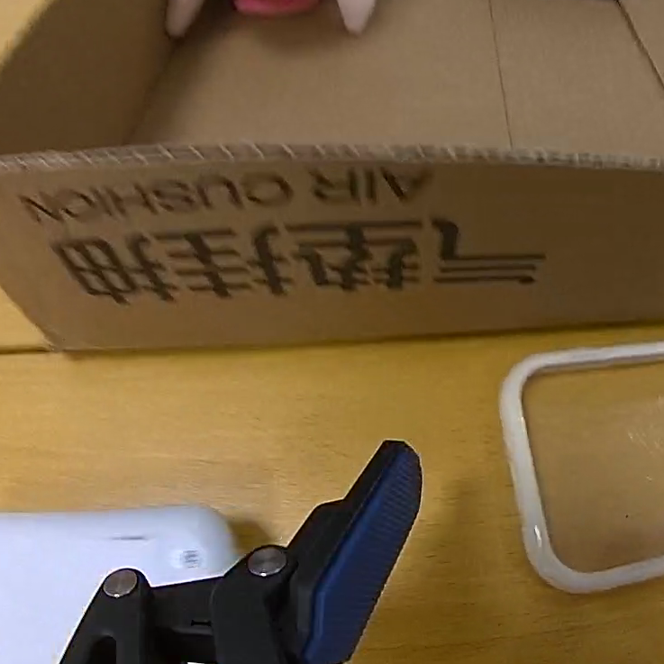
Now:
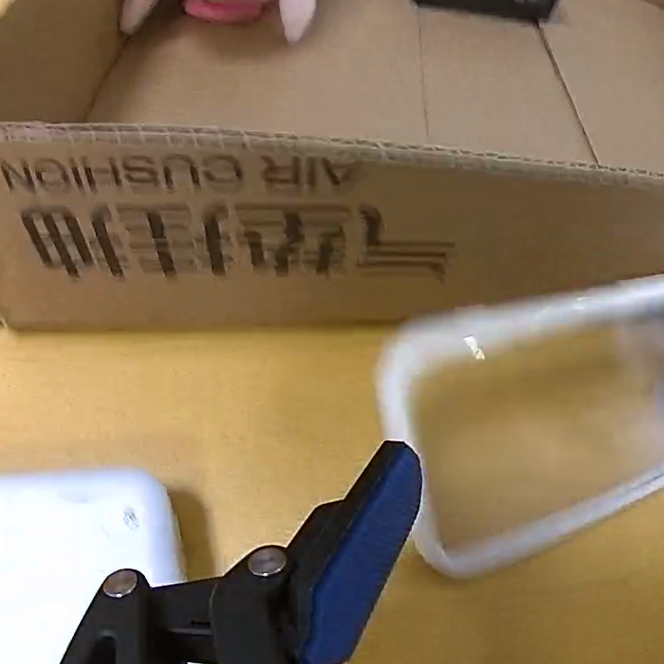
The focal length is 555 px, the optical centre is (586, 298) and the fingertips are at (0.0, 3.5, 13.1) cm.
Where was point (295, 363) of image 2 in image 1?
[373, 382]
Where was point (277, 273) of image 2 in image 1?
[345, 291]
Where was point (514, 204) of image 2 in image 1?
[612, 203]
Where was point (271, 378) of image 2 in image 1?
[345, 399]
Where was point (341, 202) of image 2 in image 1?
[409, 214]
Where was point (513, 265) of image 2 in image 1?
[609, 270]
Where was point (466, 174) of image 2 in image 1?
[548, 174]
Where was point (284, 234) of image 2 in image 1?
[347, 251]
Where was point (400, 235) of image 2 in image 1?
[480, 249]
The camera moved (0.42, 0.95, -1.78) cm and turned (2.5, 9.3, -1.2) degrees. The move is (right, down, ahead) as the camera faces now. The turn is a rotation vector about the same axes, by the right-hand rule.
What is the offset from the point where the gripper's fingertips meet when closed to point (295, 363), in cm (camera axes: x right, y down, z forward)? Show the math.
Same point in image 1: (373, 382)
Lens distortion: large, but it has little effect on this depth
Without the rotation = (373, 382) rotated by (-2.5, -9.3, 1.2) degrees = (257, 409)
Parallax in y = 409 - 363 = 46 px
Pixels from centre = 409 - 298 = 111 px
Depth = (focal length * move down - pixels from centre * move ahead) / parallax = (555 * 0.95 - 111 * (-1.78)) / 46 = (527.25 - (-197.58)) / 46 = 724.83 / 46 = 15.8 cm
Right of the camera ≈ -9.2 cm
Down from the camera ≈ 2.1 cm
From the fingertips = (right, down, depth) - fingertips = (-9.2, 2.1, 15.8) - (0.0, 3.5, 13.1) = (-9.2, -1.4, 2.7) cm
Between the fingers? no
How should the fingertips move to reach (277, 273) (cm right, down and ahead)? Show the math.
Same point in image 1: (345, 291)
Lens distortion: too large to triangulate
Depth by eye ≈ 14.1 cm
Right of the camera ≈ -8.8 cm
Down from the camera ≈ -0.7 cm
From the fingertips = (right, down, depth) - fingertips = (-8.8, -0.7, 14.1) - (0.0, 3.5, 13.1) = (-8.8, -4.2, 1.0) cm
Between the fingers? no
